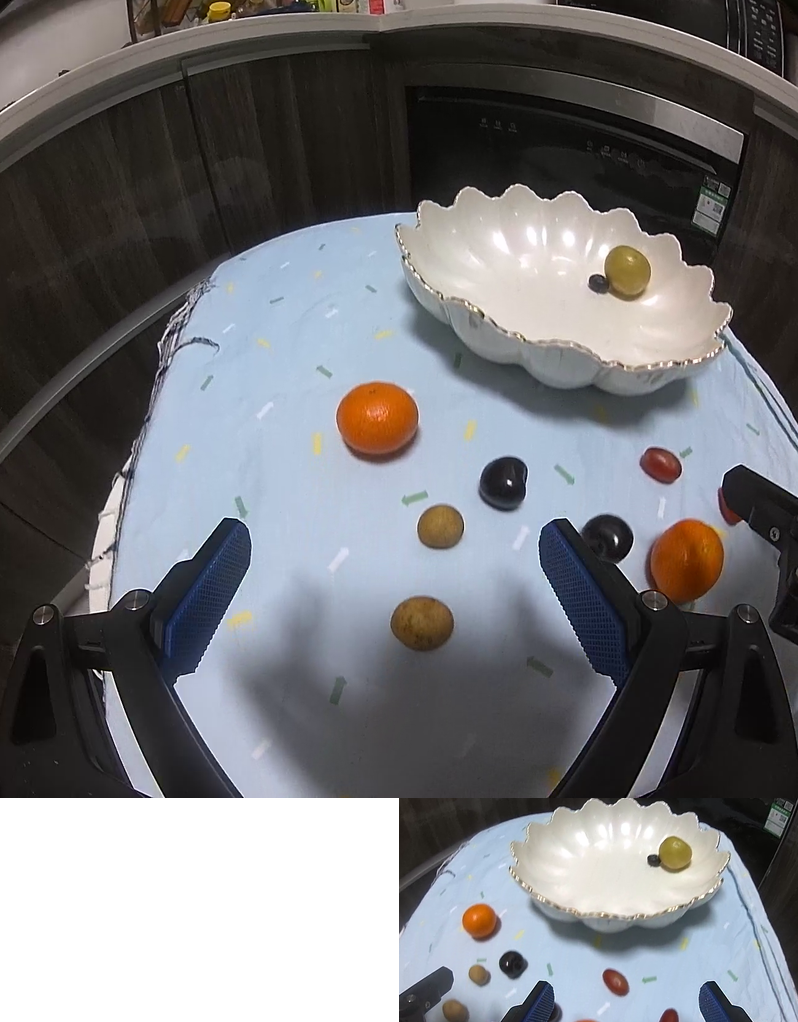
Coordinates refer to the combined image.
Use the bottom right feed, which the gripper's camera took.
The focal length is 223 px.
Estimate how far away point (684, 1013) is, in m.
0.19
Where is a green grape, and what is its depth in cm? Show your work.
Position in the image: (675, 853)
Opposite edges: (658, 854), (692, 854)
Size in the image = 692 - 658 = 34 px
Actual size: about 4.8 cm
Distance from the camera = focal length * actual size / size in the image = 223 * 4.8 / 34 = 31.5 cm
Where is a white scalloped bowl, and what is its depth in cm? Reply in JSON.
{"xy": [587, 868], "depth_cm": 32.3}
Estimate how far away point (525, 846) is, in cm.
27.7
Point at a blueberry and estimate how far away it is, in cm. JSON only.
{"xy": [653, 860], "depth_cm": 31.6}
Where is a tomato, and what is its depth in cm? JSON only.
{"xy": [615, 982], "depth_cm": 20.1}
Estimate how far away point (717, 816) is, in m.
0.46
